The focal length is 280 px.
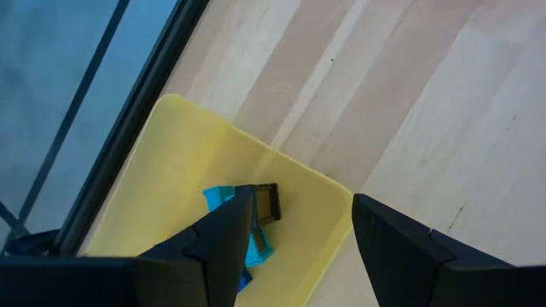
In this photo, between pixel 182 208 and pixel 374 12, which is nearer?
pixel 374 12

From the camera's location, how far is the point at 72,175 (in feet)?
4.963

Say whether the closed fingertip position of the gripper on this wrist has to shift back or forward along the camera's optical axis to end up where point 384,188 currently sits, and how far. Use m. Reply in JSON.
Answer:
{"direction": "forward", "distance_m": 0.128}

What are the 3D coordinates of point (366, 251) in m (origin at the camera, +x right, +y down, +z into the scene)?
(0.030, 0.032, 0.091)

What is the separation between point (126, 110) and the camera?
30.8 cm

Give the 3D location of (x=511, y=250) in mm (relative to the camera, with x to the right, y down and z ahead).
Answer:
(179, 71, 207)

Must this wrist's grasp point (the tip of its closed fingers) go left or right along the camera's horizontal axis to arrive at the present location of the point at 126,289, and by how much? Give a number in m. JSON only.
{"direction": "left", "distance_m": 0.030}

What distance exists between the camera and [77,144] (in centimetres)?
151.9

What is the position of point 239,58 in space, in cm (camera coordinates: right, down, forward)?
(-3.8, -10.3, 28.8)

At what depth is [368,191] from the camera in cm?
24.1

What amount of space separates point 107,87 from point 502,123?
169.7cm

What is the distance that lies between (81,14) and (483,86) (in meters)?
2.013

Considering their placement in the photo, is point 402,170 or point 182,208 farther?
point 182,208

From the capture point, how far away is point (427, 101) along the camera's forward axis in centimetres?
23.1

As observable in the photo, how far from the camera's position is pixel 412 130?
0.234 metres

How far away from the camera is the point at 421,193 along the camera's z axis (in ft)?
0.748

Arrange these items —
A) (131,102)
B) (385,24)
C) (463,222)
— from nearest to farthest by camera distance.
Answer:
1. (463,222)
2. (385,24)
3. (131,102)

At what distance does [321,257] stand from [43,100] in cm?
202.4

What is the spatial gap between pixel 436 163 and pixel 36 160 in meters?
2.073

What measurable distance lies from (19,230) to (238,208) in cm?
218.3

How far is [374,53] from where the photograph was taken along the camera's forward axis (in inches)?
9.73

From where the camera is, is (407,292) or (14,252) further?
(14,252)

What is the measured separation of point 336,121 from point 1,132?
2306 millimetres

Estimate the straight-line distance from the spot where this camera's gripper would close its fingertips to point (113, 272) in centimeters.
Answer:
8.1

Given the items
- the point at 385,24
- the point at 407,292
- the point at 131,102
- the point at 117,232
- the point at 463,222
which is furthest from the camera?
the point at 131,102

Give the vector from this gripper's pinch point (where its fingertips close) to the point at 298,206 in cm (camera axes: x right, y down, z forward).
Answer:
(1.1, 2.8, 15.0)

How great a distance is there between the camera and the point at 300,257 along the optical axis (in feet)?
0.837
